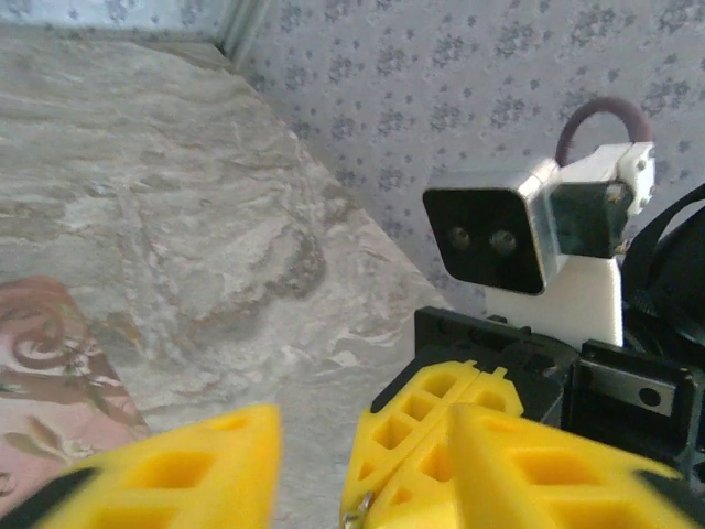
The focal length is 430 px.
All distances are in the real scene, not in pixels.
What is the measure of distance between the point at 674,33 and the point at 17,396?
65.4 centimetres

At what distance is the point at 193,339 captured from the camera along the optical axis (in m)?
0.388

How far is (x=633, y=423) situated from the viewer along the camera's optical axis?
0.142 m

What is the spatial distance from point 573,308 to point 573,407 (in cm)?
3.5

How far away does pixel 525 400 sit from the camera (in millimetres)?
128

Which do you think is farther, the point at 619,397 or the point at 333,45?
the point at 333,45

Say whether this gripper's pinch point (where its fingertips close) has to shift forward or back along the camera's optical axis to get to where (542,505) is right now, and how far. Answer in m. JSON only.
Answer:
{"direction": "back", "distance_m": 0.038}

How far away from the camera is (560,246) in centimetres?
14.3

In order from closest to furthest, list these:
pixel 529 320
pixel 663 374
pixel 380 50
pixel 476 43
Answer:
pixel 663 374
pixel 529 320
pixel 476 43
pixel 380 50

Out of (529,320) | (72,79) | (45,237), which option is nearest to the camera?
(529,320)

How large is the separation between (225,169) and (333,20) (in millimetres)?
300

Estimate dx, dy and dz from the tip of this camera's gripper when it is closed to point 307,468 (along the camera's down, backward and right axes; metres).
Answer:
(0.145, -0.287, -0.045)

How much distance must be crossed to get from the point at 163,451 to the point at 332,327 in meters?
0.422

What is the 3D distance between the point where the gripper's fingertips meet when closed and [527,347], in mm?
80

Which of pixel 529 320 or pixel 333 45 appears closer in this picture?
pixel 529 320

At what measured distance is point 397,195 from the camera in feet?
2.312

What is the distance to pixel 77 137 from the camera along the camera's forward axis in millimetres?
440

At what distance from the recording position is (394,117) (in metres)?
0.658

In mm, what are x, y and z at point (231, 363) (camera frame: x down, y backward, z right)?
(90, -397, -116)

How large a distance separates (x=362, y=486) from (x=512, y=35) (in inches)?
22.75

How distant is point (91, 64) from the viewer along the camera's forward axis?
1.673 feet

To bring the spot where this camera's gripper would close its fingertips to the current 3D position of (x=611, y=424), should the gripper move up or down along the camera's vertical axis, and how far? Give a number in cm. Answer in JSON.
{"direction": "down", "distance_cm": 2.0}

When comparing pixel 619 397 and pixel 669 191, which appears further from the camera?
pixel 669 191

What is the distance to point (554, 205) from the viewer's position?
135 mm

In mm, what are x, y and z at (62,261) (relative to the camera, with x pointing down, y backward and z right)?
(-3, -360, -249)

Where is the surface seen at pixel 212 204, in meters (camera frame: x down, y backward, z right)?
(-0.069, -0.493, -0.167)

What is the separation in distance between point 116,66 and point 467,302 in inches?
23.38
